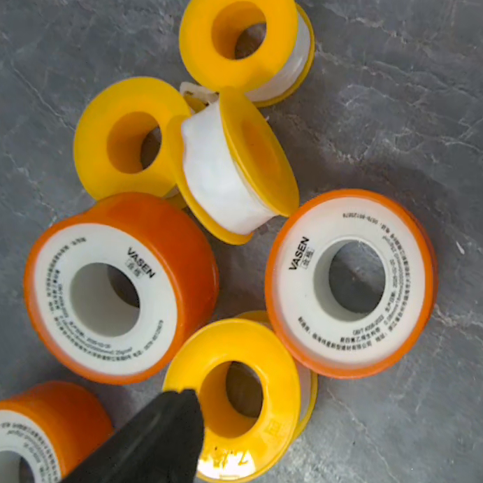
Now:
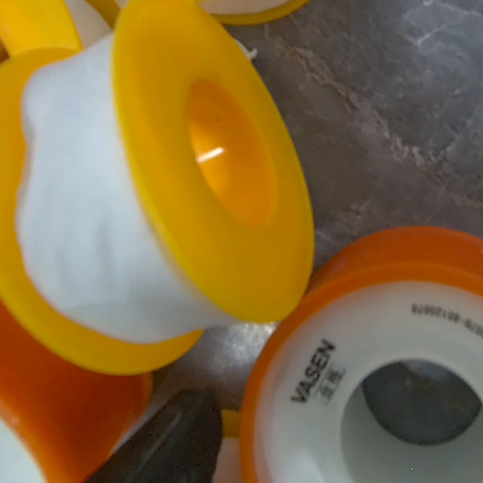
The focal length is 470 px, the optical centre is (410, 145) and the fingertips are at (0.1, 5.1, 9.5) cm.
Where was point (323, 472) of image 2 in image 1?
[306, 303]
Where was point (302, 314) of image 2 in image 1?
[291, 224]
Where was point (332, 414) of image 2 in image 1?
[309, 273]
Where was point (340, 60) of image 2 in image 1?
[310, 117]
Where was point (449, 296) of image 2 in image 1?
[359, 204]
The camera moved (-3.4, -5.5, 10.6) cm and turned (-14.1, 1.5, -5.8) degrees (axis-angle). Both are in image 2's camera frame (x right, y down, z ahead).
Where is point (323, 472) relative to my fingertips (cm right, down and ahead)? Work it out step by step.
In image 1: (306, 303)
Lens distortion: small
With the camera's turn undone = (306, 303) rotated by (14.1, -1.5, 5.8) degrees = (289, 171)
Parallax in y = 171 − 472 = -301 px
Pixels from centre = 171 − 145 = 26 px
Depth = (focal length × move down − pixels from centre × move ahead) ÷ parallax = (470 × (-5.5) − 26 × 10.6) ÷ (-301) = (-2585 − 275.6) ÷ (-301) = -2860.6 ÷ (-301) = 9.5 cm
Right of the camera ≈ -1.8 cm
Down from the camera ≈ 6.2 cm
From the fingertips = (right, down, depth) − fingertips = (-1.8, 6.2, 9.5) − (0.1, 5.1, 9.5) = (-1.9, 1.1, 0.0) cm
If I closed now, would that point be between the fingertips? yes
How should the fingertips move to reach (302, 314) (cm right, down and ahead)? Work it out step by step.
In image 1: (291, 224)
Lens distortion: small
With the camera's turn undone = (291, 224) rotated by (14.1, -1.5, 5.8) degrees = (277, 95)
Parallax in y = 95 − 314 = -219 px
Pixels from centre = 95 − 145 = -50 px
Depth = (focal length × move down − pixels from centre × move ahead) ÷ parallax = (470 × (-5.5) − (-50) × 10.6) ÷ (-219) = (-2585 − (-530)) ÷ (-219) = -2055 ÷ (-219) = 9.4 cm
Right of the camera ≈ -2.2 cm
Down from the camera ≈ 3.1 cm
From the fingertips = (right, down, depth) − fingertips = (-2.2, 3.1, 9.4) − (0.1, 5.1, 9.5) = (-2.3, -2.0, -0.1) cm
If I closed now, would that point be between the fingertips? maybe
